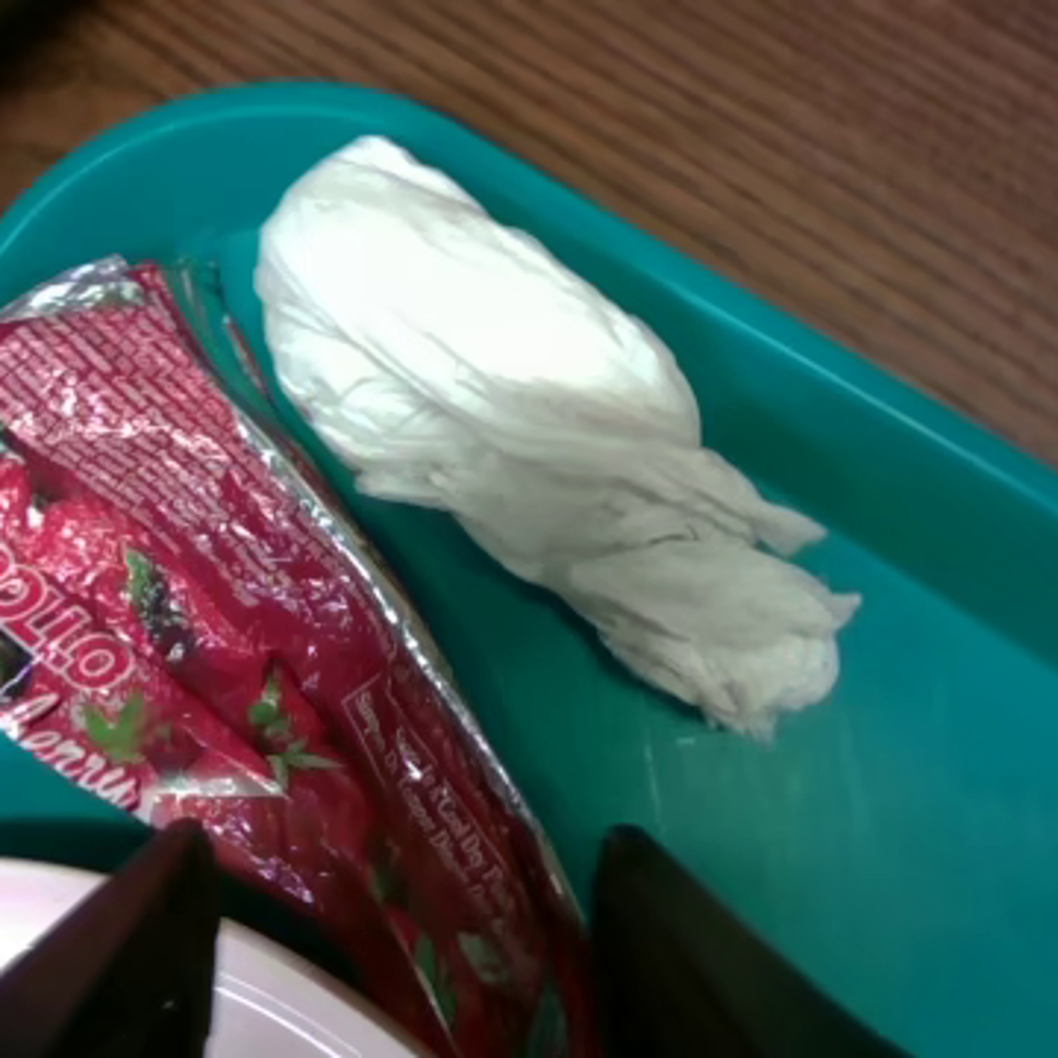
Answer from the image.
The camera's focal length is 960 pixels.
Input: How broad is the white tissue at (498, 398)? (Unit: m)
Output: I'd say 0.032 metres.
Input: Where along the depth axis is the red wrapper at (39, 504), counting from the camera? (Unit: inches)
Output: Its depth is about 4.8 inches.
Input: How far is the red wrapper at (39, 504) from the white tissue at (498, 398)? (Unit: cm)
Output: That's roughly 5.9 centimetres.
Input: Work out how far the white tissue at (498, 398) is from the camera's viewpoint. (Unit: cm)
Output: It's about 11.1 centimetres away.
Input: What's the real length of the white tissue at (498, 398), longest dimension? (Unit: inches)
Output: Maybe 3.3 inches.
